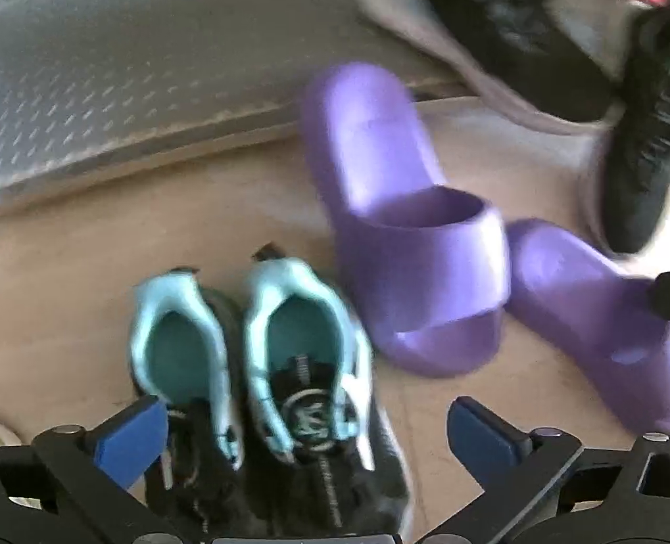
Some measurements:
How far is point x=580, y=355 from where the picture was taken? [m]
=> around 0.36 metres
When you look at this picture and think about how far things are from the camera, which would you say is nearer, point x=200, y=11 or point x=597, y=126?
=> point x=597, y=126
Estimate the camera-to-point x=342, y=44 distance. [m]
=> around 0.40 metres
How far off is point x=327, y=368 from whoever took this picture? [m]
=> around 0.29 metres
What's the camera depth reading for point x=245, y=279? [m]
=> around 0.39 metres
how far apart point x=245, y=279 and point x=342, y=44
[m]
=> around 0.22 metres
